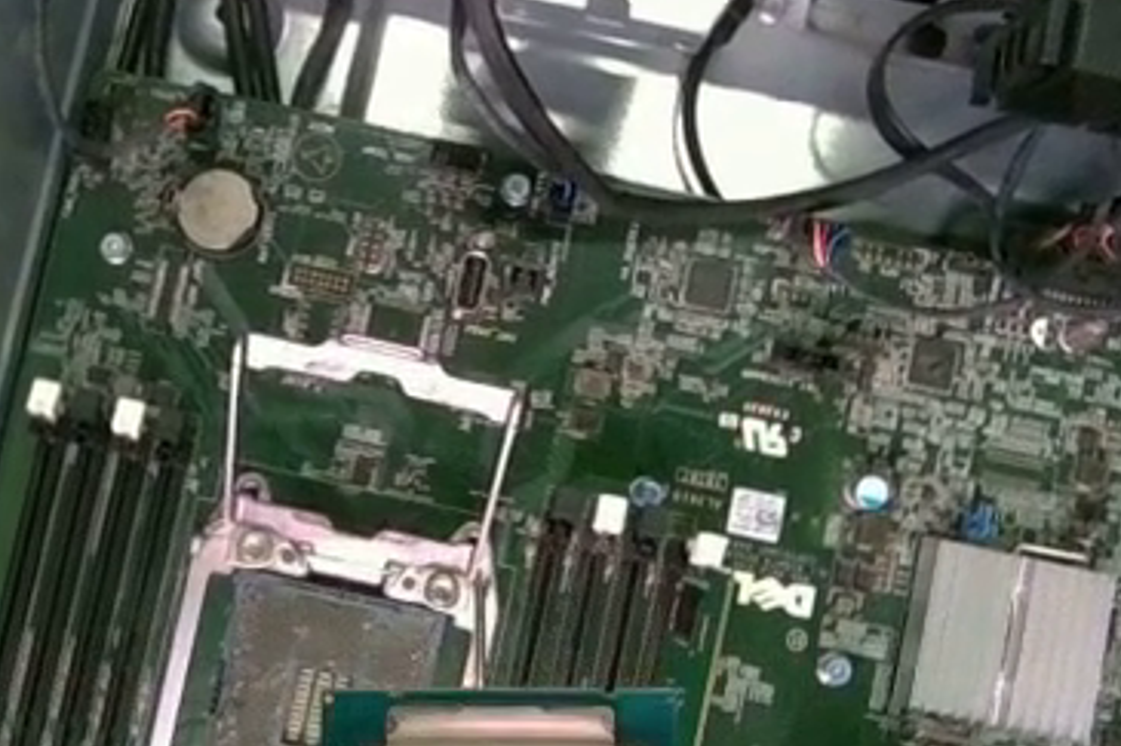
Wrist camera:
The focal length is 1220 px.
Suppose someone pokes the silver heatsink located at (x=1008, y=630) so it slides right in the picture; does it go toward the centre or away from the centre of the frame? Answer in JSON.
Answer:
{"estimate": "away from the centre"}
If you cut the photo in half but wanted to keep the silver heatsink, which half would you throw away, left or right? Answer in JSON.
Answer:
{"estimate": "left"}
